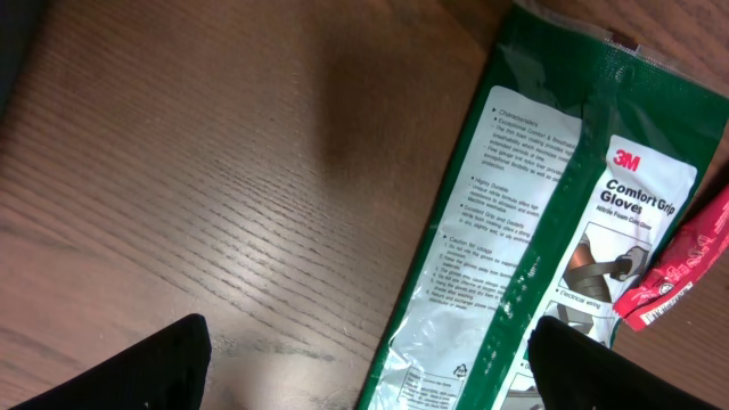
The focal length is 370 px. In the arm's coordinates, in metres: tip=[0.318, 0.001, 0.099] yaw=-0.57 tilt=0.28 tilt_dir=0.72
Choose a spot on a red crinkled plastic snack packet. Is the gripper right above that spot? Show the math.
Red crinkled plastic snack packet: at (697, 246)
Going straight down, the gripper lands at: (349, 230)
Error right in the image ≈ 0.191 m
Error up in the image ≈ -0.007 m
Image right, in the arm's axes = (cos(yaw), sin(yaw)) = (cos(-0.57), sin(-0.57)) = (0.842, -0.540)
Image up, in the arm's axes = (-sin(yaw), cos(yaw)) = (0.540, 0.842)
Move = error right × image right + error up × image up = 0.191 × (0.842, -0.540) + (-0.007) × (0.540, 0.842) = (0.157, -0.109) m
Goal = tip + move = (0.318, 0.001) + (0.157, -0.109) = (0.475, -0.108) m
Distance to move = √(0.157² + (-0.109)²) = 0.191 m
Lined up (within 0.02 m)? 0.191 ≥ 0.02, so no
